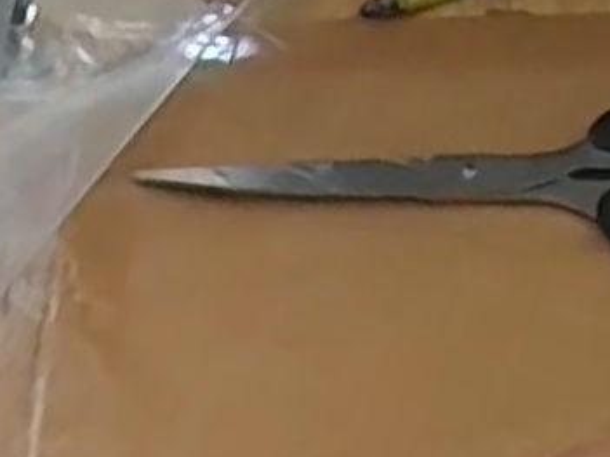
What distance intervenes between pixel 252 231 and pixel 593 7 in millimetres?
136

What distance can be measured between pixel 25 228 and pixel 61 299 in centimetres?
2.5

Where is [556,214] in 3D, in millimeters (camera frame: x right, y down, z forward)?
(70, -4, 337)

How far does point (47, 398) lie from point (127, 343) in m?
0.026

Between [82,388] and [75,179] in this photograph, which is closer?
[82,388]

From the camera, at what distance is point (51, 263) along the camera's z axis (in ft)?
1.119

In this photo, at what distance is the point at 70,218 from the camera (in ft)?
1.137

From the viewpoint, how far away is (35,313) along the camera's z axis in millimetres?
332

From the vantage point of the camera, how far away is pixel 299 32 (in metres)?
0.390

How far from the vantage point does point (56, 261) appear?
0.341 m

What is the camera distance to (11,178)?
1.161 ft

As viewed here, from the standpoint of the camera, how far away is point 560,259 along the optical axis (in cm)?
33.1

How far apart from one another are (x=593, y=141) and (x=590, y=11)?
59 millimetres

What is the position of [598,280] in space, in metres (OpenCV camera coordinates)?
(0.079, 0.014, 0.326)

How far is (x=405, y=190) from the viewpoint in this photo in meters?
0.349

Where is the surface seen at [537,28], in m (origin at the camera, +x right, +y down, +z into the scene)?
(0.075, -0.064, 0.388)

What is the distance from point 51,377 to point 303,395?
0.064m

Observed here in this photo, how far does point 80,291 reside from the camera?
337mm

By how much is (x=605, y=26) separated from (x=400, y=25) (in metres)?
0.066
